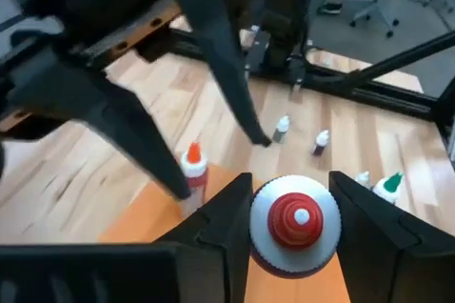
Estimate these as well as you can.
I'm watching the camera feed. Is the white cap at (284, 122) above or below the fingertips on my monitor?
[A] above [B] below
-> A
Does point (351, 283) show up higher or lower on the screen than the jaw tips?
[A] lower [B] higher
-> A
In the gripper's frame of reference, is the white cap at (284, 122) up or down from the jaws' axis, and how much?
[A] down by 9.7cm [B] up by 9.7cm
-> A
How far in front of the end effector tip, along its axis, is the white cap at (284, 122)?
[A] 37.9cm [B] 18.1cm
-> A
